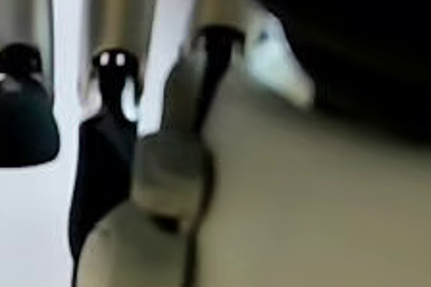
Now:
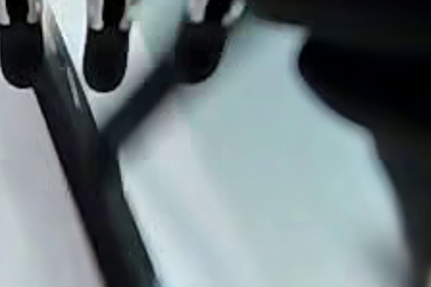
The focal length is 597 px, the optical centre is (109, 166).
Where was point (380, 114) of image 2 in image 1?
on the gripper
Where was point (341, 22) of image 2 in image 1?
on the gripper
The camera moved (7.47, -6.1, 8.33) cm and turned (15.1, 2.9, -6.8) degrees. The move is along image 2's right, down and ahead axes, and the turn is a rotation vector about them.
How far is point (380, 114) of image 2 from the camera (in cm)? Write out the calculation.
Match in image 1: it moves with the camera, so can't triangulate
Depth by eye ≈ 6.7 cm
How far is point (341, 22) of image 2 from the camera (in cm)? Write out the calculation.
Match in image 1: it moves with the camera, so can't triangulate
Depth by eye ≈ 6.2 cm
